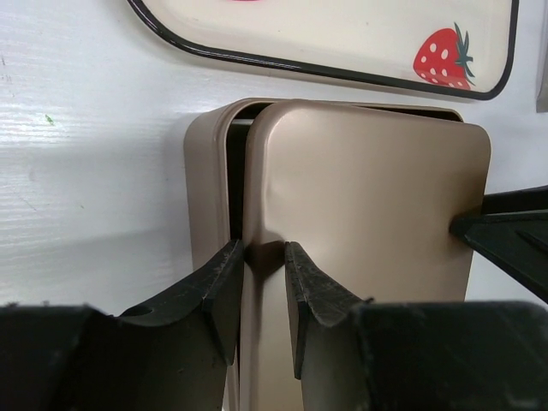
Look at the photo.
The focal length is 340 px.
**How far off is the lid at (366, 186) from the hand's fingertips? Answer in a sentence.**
I estimate 6.3 cm.

